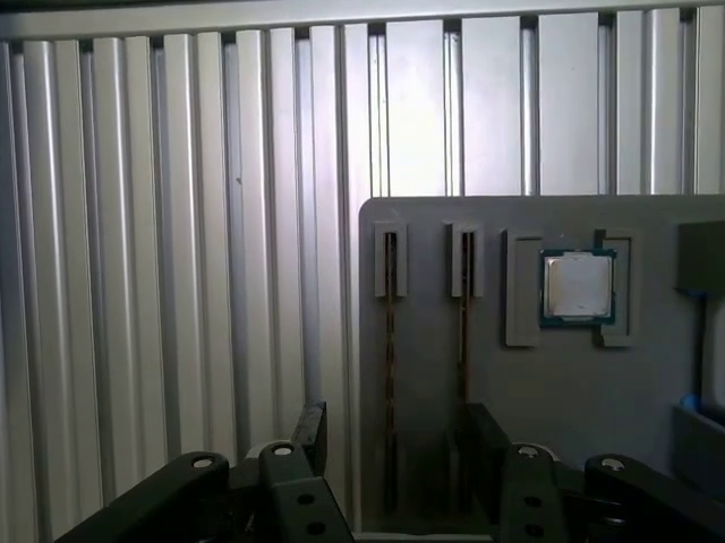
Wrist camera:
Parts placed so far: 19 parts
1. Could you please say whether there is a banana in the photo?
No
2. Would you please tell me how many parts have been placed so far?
So far, 19 parts have been placed.
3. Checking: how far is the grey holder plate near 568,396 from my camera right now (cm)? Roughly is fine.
23 cm
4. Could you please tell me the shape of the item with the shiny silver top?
Roughly square
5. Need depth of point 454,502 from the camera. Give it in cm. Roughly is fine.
23 cm
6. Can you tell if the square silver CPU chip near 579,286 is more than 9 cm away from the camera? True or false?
true
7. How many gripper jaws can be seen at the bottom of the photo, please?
Two
